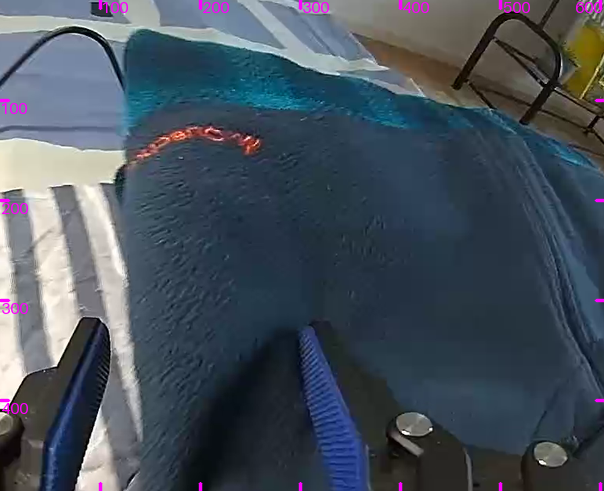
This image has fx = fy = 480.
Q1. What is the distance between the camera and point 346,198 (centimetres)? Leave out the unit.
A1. 15.2

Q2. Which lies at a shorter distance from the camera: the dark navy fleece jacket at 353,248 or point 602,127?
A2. dark navy fleece jacket at 353,248

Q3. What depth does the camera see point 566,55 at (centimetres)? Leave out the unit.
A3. 162.9

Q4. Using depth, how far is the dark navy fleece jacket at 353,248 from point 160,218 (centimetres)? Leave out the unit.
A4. 5.7

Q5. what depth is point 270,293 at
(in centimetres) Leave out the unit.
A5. 12.4

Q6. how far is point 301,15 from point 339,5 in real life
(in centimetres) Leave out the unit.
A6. 96.0

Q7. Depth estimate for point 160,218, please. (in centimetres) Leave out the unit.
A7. 12.9

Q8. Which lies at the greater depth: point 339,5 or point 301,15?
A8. point 339,5

